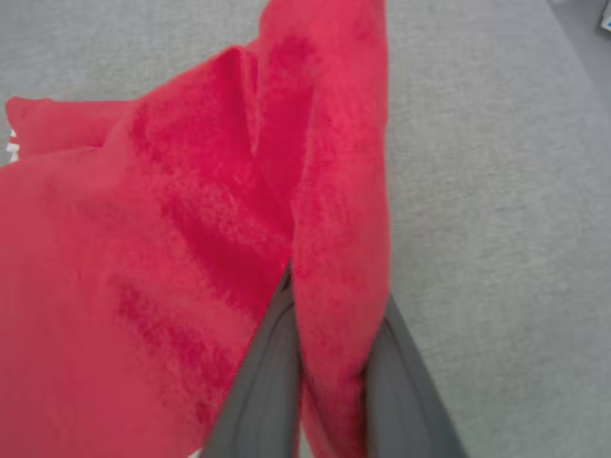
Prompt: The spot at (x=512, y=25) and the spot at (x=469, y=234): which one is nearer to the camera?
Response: The spot at (x=469, y=234).

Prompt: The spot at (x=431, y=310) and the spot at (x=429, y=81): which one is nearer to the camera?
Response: The spot at (x=431, y=310).

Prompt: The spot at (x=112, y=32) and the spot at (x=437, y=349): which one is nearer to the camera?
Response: The spot at (x=437, y=349).

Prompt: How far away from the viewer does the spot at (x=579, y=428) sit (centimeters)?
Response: 13.1 centimetres.

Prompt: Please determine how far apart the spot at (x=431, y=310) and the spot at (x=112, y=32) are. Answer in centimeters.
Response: 23.2 centimetres.

